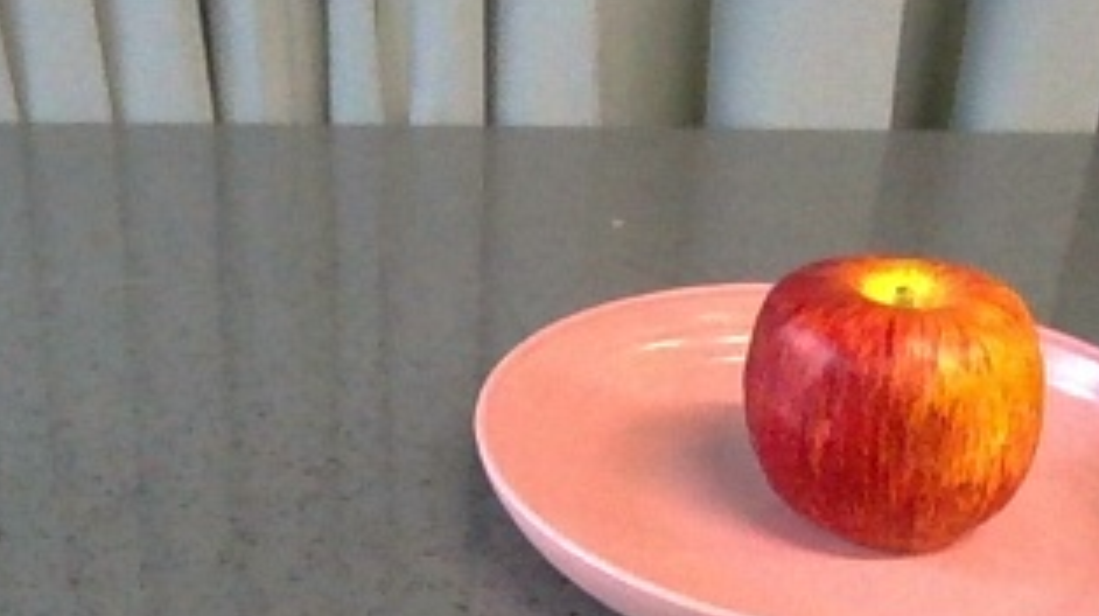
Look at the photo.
Between the apple and the image centre, which has the larger pixel x-coordinate, the object or the centre?
A. the centre
B. the object
-> B. the object
After a left-right mirror of this image, would the apple sit in the left or right half?
A. left
B. right
-> A. left
